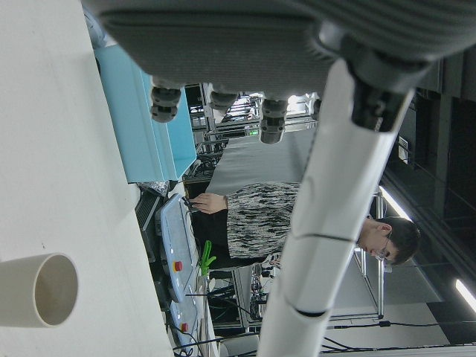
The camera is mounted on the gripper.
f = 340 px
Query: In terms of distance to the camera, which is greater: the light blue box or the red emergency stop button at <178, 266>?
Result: the red emergency stop button
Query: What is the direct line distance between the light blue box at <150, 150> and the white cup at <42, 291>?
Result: 42.3 centimeters
